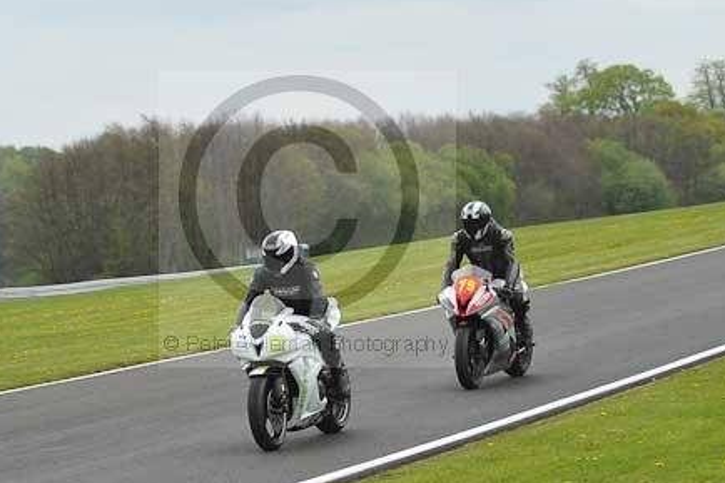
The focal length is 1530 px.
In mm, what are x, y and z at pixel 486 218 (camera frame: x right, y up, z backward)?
(1426, 269, -17577)

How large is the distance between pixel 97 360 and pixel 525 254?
19.3 m

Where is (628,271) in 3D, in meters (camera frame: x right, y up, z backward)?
(5.41, -0.61, -31.24)

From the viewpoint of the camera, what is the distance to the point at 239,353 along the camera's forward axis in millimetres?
13579

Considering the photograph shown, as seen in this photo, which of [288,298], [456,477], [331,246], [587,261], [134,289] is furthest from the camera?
[331,246]

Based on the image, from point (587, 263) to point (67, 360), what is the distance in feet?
49.9

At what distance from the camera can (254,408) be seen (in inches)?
532

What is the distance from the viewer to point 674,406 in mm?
14736

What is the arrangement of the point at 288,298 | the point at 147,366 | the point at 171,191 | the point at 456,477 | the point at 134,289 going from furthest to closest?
the point at 171,191
the point at 134,289
the point at 147,366
the point at 288,298
the point at 456,477

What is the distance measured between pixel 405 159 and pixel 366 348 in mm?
34790

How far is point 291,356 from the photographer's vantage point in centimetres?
1368

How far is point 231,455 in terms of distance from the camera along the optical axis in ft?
44.7

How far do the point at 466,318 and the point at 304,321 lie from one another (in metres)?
3.36

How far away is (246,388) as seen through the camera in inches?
727

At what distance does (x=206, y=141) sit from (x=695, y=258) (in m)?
31.2

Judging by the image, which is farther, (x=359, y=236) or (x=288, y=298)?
(x=359, y=236)

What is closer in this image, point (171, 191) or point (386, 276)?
point (386, 276)

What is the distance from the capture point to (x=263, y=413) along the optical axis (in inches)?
534

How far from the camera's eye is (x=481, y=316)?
17089mm

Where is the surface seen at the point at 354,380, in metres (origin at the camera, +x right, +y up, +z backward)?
(-0.09, -1.69, -18.61)

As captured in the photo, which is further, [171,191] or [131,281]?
[171,191]

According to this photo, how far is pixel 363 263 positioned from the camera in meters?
44.7

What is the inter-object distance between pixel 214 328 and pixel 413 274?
31.6 ft
